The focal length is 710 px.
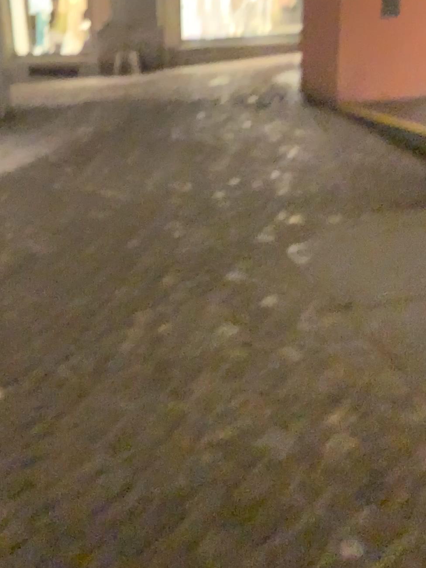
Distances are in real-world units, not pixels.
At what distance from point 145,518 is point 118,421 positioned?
465 mm

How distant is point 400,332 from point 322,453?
0.77m

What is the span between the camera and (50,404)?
235 centimetres

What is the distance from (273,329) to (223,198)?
1689mm

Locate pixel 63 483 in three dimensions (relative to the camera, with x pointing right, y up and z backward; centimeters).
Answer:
(-42, -56, -198)

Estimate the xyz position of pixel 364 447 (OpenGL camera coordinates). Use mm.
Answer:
(429, -461, -2053)

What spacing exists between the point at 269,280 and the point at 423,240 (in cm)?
81

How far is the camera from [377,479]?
192 cm

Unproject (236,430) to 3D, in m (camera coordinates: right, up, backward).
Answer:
(0.07, -0.44, -2.17)

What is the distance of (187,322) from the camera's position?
286 cm

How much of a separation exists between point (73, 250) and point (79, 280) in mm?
419

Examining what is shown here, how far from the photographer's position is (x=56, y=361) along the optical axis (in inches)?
103

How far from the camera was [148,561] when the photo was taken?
1695 mm

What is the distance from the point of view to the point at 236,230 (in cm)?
376

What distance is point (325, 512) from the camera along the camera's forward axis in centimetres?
182

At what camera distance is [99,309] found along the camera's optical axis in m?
3.02

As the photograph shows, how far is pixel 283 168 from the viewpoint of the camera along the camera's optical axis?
4.74m
